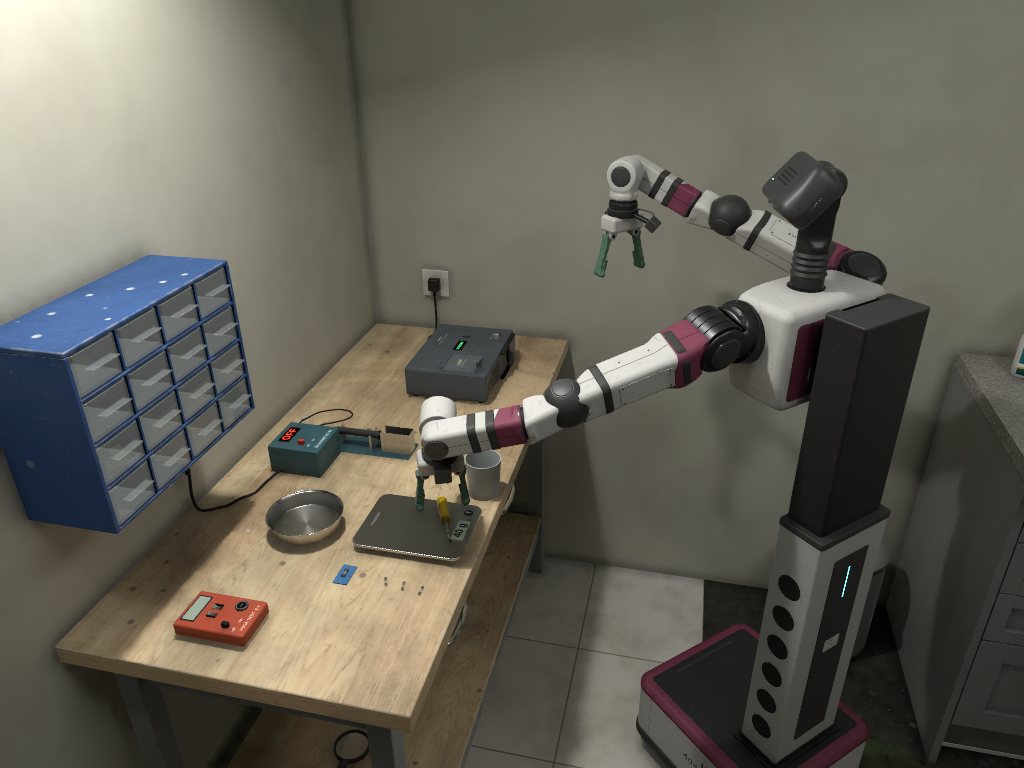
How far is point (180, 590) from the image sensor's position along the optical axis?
138.5 cm

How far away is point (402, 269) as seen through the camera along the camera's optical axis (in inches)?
93.23

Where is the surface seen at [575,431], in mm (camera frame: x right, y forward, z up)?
(204, 2486, -153)

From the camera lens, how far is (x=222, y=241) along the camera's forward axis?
162.1 cm

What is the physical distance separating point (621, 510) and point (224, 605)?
5.031 feet

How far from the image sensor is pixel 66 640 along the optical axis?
4.203 ft

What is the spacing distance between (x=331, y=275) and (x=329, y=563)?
947mm

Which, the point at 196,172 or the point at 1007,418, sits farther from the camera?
the point at 1007,418

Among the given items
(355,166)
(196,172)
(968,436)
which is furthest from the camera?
(355,166)

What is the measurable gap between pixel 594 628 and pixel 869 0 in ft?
6.122

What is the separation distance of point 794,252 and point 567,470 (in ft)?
4.277

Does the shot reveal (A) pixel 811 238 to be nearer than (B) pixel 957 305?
Yes

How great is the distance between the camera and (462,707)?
1.882 meters

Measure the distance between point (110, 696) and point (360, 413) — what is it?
31.87 inches

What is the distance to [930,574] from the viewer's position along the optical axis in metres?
2.127

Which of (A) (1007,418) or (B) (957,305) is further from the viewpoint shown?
(B) (957,305)

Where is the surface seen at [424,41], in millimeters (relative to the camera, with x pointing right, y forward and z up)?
(-232, 2050, 908)

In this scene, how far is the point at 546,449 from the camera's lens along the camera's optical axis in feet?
8.344

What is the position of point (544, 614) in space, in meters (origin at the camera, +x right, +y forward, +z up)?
(0.105, 2.493, -0.743)

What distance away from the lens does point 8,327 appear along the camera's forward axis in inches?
43.48

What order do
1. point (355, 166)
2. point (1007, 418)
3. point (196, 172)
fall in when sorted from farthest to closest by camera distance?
point (355, 166), point (1007, 418), point (196, 172)

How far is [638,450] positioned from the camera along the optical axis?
2.464m

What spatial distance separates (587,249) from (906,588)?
4.575 feet
